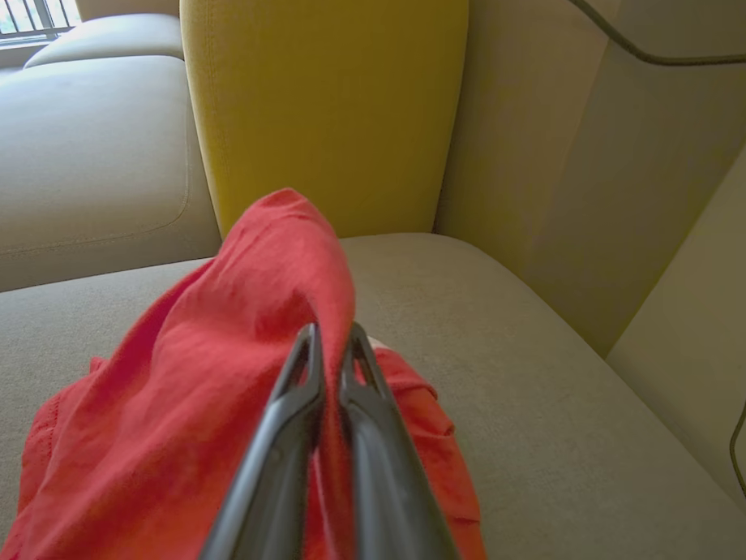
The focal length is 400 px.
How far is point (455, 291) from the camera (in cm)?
37.5
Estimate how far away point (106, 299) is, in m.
0.359
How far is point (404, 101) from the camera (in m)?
0.429
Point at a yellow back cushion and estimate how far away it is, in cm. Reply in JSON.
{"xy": [324, 97], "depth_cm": 42.0}
